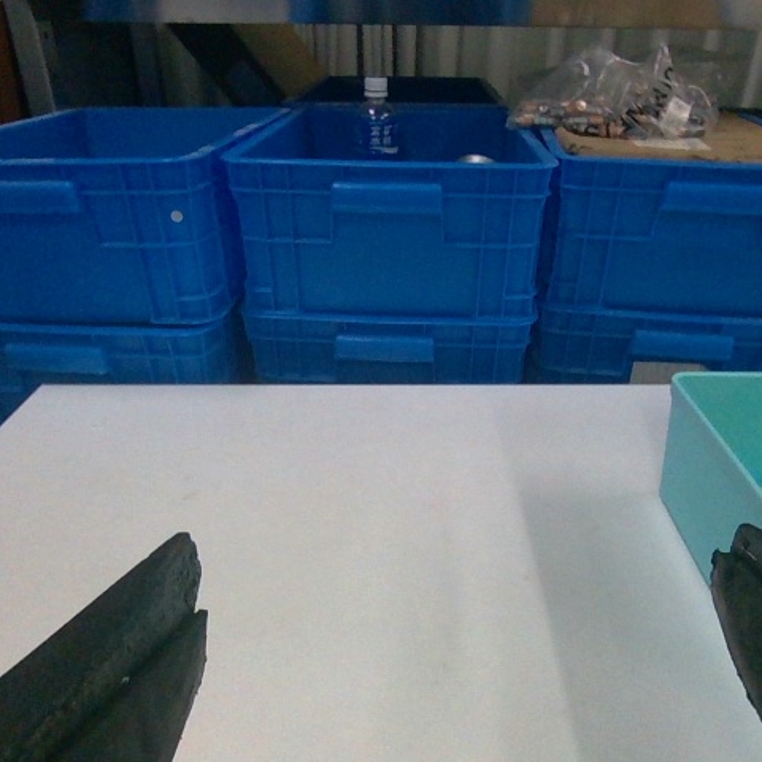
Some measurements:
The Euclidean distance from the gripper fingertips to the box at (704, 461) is thirty-six centimetres.
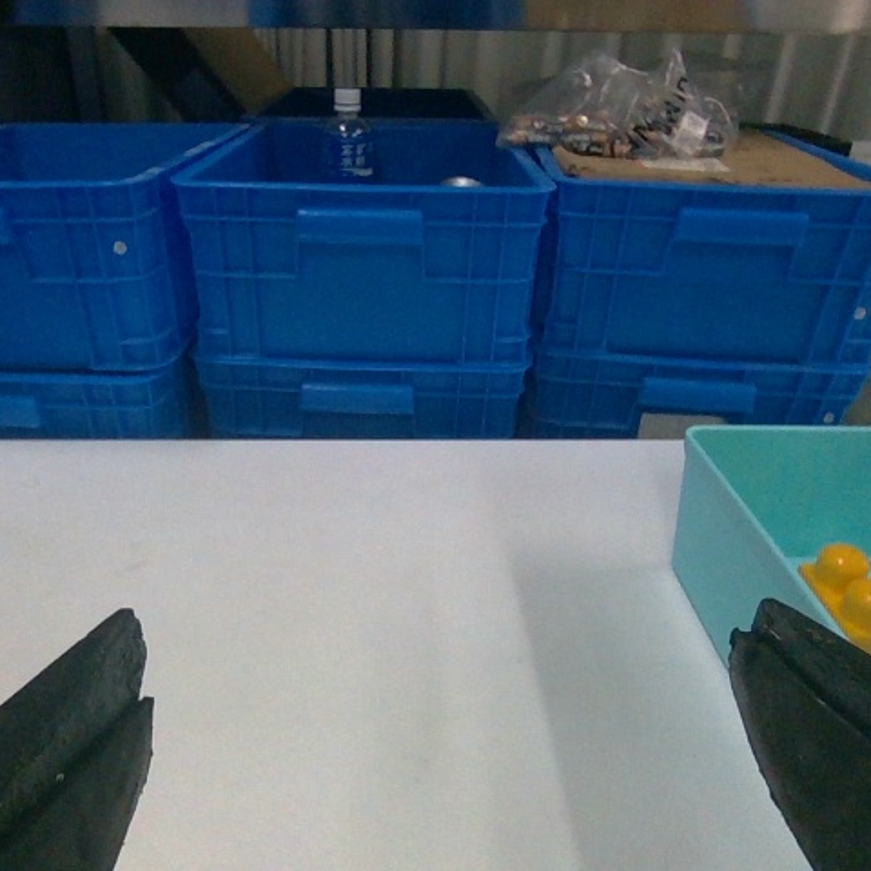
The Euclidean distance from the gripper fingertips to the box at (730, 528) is thirty-five centimetres.
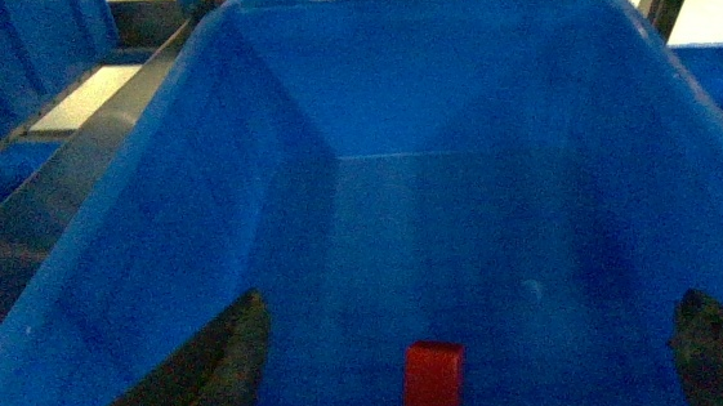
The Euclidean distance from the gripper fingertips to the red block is twenty centimetres.
